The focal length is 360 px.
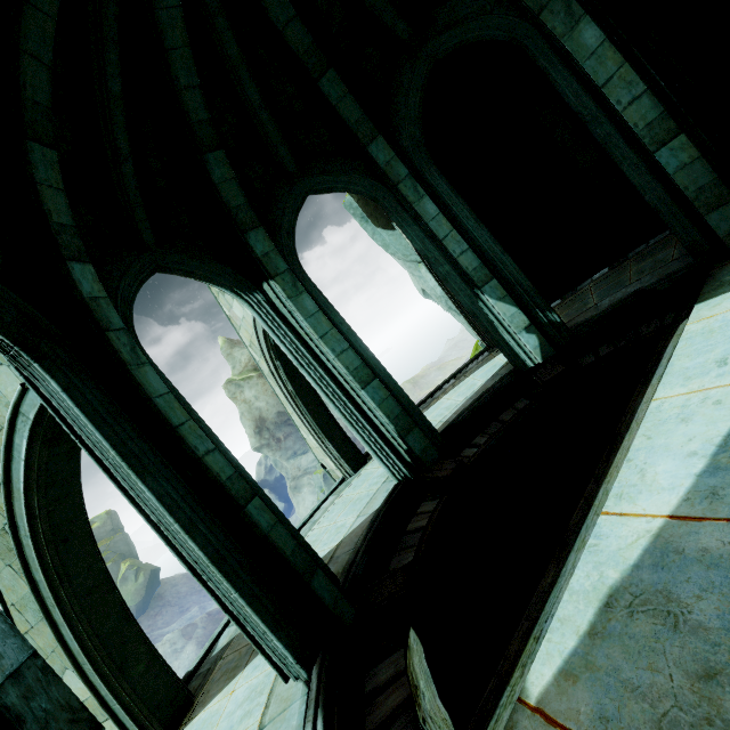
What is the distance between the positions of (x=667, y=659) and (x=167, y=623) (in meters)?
68.3

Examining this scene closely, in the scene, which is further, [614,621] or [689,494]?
[689,494]

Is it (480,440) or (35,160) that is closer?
(35,160)

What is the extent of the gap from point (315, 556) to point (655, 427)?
4429 millimetres

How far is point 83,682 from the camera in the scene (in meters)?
4.88

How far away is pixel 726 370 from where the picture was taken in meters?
3.62

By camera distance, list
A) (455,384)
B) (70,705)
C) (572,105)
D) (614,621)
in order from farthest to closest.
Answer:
(455,384) > (572,105) > (614,621) > (70,705)

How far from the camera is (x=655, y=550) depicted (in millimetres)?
2623

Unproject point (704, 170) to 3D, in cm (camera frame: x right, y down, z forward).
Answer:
(479, -274, 515)

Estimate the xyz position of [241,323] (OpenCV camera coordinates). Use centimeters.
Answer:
(-302, -101, 890)

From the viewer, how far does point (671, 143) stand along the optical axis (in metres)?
5.21

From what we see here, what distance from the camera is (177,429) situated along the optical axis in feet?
14.0

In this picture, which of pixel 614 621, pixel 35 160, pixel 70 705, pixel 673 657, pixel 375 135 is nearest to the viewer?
pixel 70 705

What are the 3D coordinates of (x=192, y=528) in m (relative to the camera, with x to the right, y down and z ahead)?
(-1.88, 1.78, 3.98)

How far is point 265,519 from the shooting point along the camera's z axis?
4.44 metres

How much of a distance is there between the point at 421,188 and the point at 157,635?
214 ft

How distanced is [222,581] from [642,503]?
13.6 ft

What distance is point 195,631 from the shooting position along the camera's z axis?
139 feet

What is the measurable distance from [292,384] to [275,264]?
359 centimetres

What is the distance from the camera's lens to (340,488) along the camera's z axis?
9867 millimetres

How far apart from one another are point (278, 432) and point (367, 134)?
47.1 m

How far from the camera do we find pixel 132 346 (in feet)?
14.6

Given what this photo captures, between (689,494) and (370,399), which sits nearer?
(689,494)
